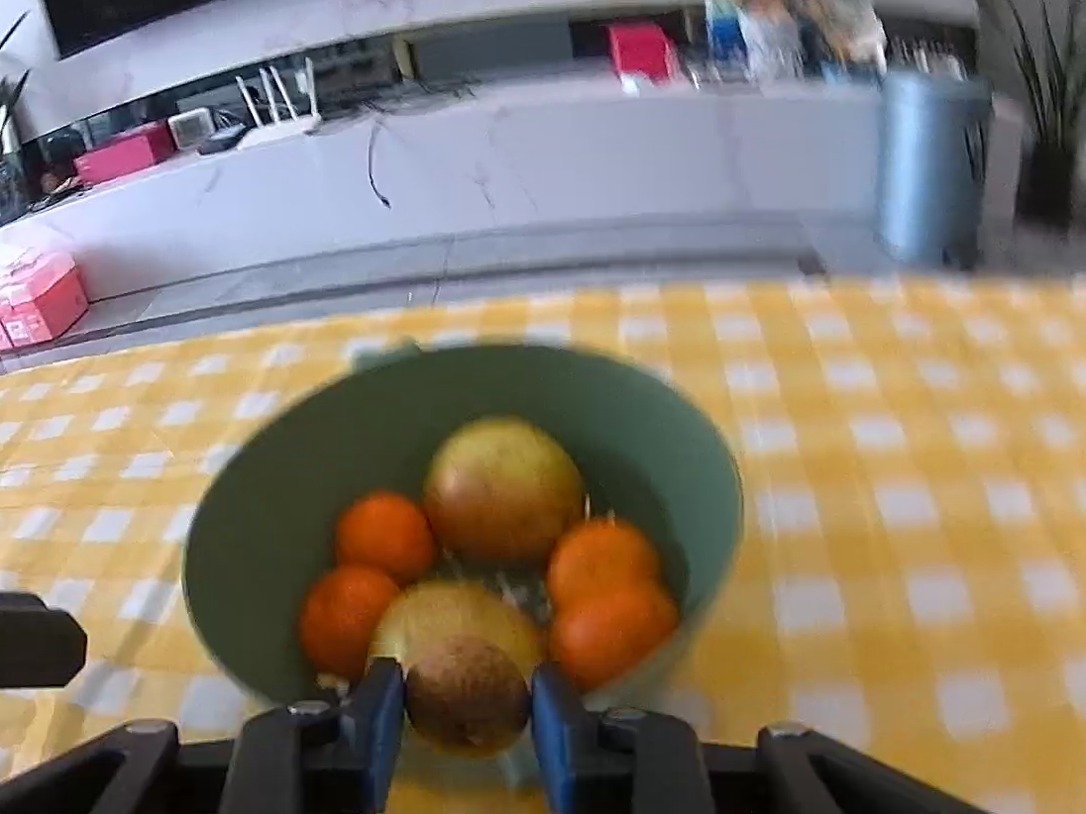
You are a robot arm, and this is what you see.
**Before I do anything, I need to know how wide the yellow fruit located at (505, 490) is.
A) 13.2 centimetres B) 6.7 centimetres**
B)

**If I drew a straight line from the yellow fruit located at (505, 490) to the green bowl located at (654, 463), how long would it be?
A) 2.9 centimetres B) 1.3 centimetres C) 6.3 centimetres D) 0.6 centimetres**
C)

